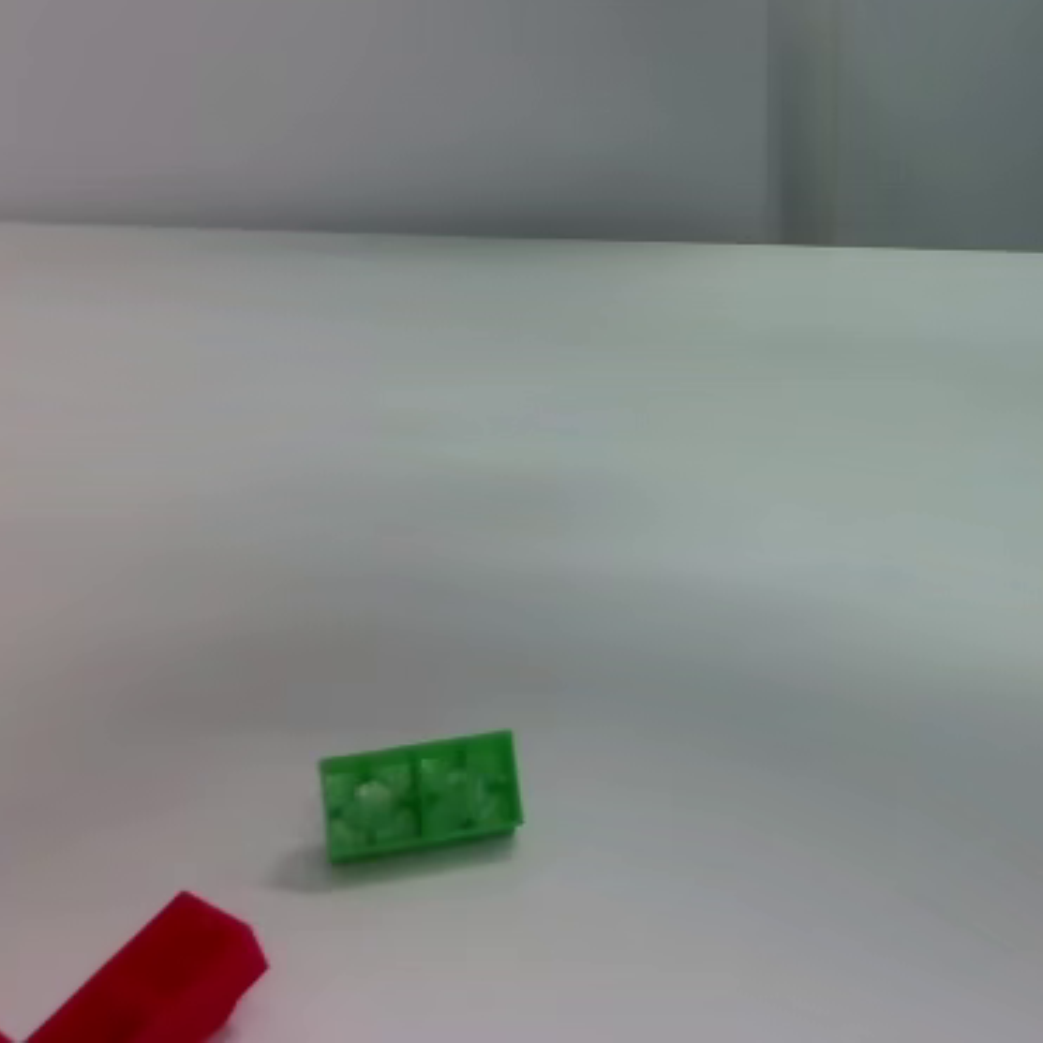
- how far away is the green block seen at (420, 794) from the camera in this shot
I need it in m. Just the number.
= 0.284
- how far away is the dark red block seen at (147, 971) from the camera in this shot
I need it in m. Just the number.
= 0.236
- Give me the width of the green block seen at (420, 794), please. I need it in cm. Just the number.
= 1.7
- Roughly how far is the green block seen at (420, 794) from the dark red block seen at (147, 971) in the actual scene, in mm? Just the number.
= 57
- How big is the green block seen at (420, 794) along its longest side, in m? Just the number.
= 0.031
